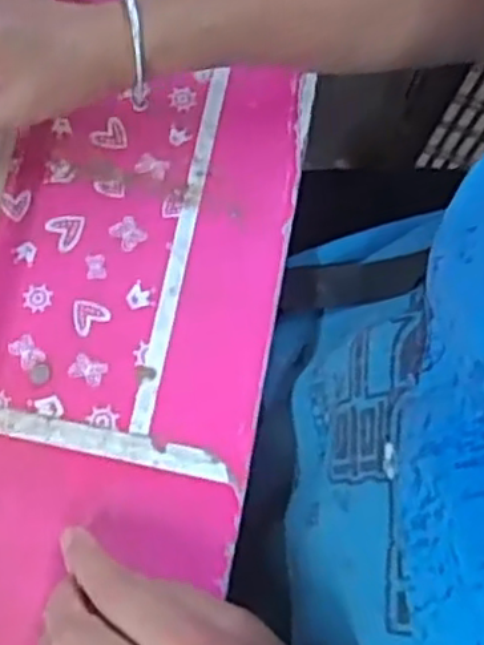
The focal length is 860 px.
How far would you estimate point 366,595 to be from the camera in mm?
414

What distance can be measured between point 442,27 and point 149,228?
7.49 inches

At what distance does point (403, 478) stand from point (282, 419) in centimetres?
12.7

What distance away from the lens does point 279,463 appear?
490 millimetres

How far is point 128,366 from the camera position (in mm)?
458

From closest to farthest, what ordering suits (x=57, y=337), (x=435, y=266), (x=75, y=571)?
1. (x=435, y=266)
2. (x=75, y=571)
3. (x=57, y=337)

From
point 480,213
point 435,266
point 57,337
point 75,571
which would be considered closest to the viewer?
point 480,213

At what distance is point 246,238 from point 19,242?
0.128 m

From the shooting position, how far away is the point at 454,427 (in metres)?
0.340

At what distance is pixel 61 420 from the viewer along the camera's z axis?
446 millimetres

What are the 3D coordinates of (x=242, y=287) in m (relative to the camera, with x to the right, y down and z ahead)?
(0.000, -0.020, 0.477)

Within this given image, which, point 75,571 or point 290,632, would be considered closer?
point 75,571

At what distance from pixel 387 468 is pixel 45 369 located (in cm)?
18.1

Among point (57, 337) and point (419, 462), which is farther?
point (57, 337)

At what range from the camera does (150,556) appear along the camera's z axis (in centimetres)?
43.2

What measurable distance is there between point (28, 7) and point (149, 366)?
0.198m

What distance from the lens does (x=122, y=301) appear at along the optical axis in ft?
1.540

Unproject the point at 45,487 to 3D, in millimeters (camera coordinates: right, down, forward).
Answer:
(-99, 81, 436)

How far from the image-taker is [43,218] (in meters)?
0.481

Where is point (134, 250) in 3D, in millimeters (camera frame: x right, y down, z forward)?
(-60, -41, 478)

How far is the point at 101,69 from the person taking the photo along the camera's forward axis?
1.422ft

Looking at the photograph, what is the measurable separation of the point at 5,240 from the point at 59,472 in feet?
0.439
